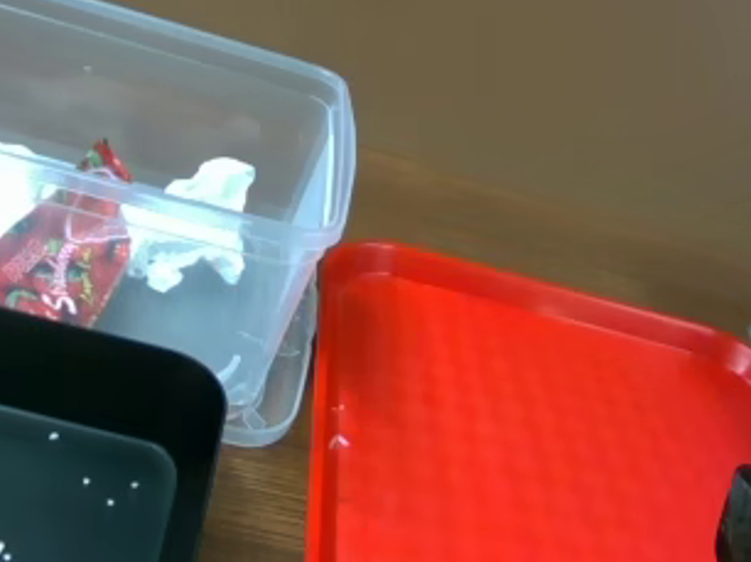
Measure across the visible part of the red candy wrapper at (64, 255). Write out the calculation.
Physical size ≈ 4.7 cm
Endpoints: (4, 237), (124, 273)
Size in pixels = sqrt((124 - 4)^2 + (273 - 237)^2) = 125 px
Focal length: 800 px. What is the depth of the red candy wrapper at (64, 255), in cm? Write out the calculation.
Distance from the camera = focal length * physical size / size in pixels = 800 * 4.7 / 125 = 30.1 cm
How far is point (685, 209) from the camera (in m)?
0.66
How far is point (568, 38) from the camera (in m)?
0.59
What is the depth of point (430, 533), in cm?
31.8
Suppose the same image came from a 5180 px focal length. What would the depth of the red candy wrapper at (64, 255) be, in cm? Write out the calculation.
Distance from the camera = focal length * physical size / size in pixels = 5180 * 4.7 / 125 = 194.8 cm
